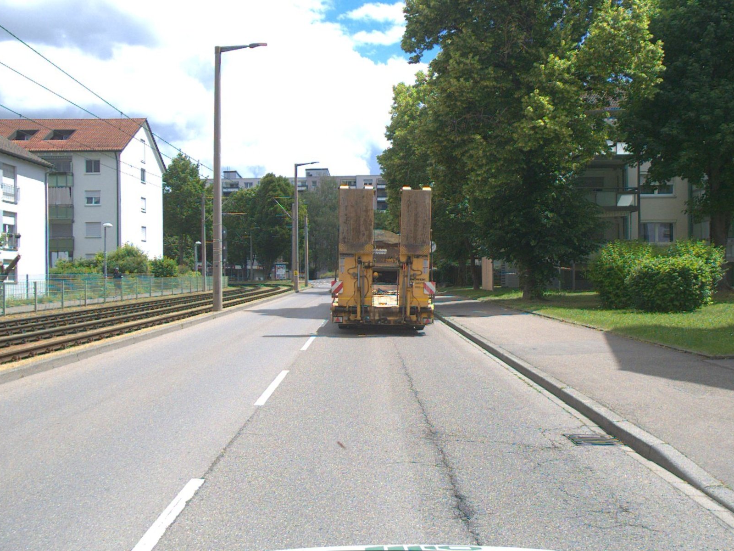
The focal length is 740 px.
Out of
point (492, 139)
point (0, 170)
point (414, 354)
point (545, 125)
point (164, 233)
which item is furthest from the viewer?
point (164, 233)

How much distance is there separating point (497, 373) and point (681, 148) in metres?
22.9

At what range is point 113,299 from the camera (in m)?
37.0

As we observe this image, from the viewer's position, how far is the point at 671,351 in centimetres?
1264

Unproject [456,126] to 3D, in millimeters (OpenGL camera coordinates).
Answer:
(3651, 5783, -30130)

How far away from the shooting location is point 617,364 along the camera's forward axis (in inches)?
444

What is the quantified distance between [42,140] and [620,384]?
6956cm

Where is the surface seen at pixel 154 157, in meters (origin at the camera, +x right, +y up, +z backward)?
(-21.90, 11.58, -76.91)

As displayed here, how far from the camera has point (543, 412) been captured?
821 cm

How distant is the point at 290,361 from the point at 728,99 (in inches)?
892

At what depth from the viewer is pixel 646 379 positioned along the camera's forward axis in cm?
966

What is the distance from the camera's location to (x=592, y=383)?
378 inches

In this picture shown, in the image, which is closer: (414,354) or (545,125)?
(414,354)

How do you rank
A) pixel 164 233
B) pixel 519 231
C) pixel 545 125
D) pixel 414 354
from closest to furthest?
pixel 414 354 < pixel 545 125 < pixel 519 231 < pixel 164 233

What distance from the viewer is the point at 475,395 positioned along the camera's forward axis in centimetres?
934

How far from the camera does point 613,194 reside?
3941cm

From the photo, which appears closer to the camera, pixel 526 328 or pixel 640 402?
pixel 640 402

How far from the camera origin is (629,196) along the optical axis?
39.4 metres

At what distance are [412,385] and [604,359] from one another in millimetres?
3622

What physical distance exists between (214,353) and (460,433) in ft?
25.6

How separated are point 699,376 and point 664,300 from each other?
13070mm

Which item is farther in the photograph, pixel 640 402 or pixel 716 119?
pixel 716 119

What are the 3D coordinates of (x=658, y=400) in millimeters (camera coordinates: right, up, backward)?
(3290, -1338, -8279)
